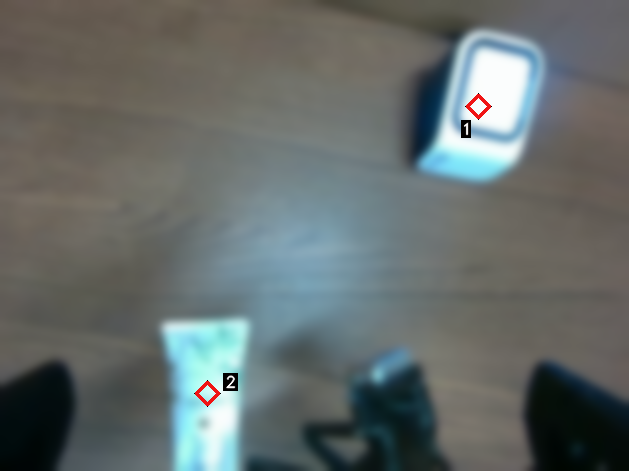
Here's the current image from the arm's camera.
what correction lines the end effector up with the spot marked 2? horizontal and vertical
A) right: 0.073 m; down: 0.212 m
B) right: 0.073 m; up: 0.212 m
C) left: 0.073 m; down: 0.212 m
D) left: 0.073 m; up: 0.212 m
C
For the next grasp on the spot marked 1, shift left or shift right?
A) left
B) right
B
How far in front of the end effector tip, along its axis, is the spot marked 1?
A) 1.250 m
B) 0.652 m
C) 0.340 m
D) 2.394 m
C
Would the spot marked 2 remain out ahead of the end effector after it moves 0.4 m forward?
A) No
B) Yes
A
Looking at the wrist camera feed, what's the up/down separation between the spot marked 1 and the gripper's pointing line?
up: 0.004 m
